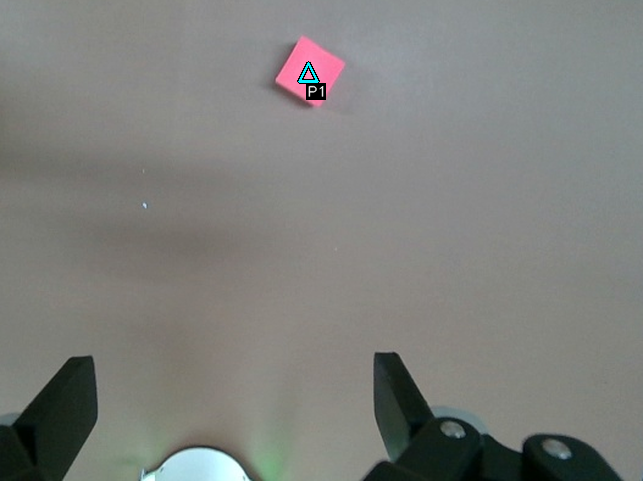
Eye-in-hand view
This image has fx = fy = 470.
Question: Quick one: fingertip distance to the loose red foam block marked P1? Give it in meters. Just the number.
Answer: 0.443

